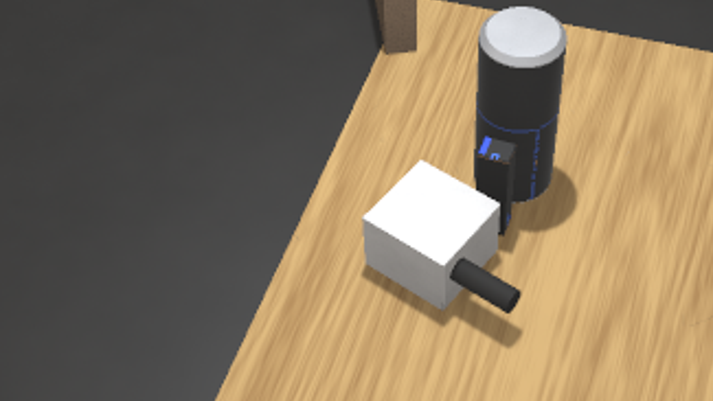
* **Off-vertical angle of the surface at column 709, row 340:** 90 degrees
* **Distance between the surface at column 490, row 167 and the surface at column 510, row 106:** 4 centimeters
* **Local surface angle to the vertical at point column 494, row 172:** 1 degree
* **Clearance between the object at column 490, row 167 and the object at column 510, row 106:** 1 centimeter
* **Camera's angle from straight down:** 40 degrees
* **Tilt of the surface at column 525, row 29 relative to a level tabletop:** 0 degrees
